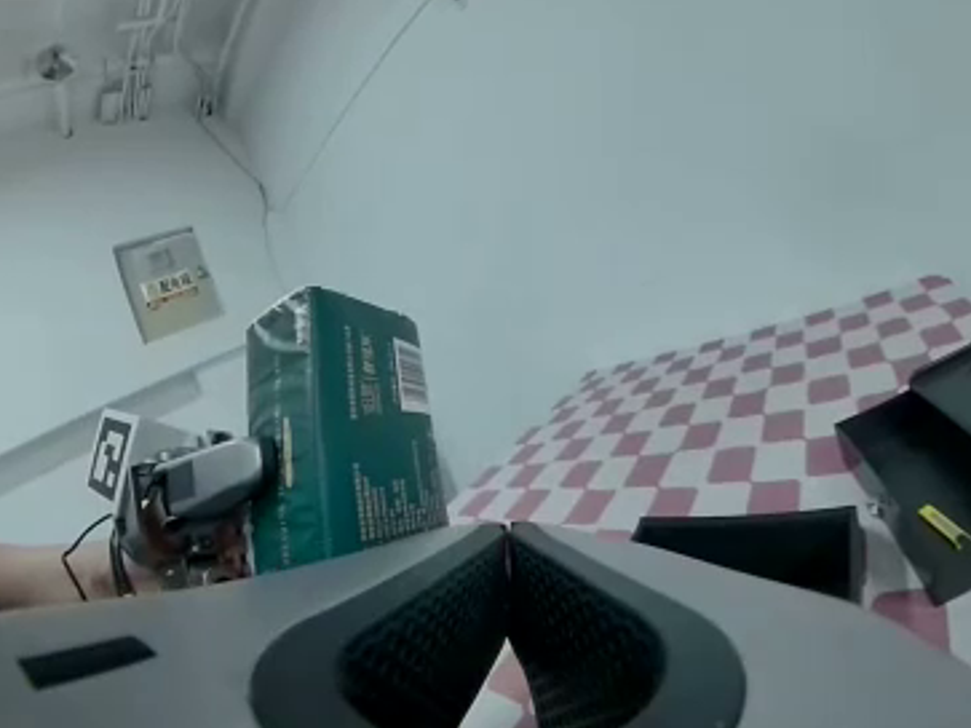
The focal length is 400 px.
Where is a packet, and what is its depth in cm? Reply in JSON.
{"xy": [349, 429], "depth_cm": 19.3}
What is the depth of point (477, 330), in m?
1.541
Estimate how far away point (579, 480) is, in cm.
70.1
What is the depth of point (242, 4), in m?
1.540
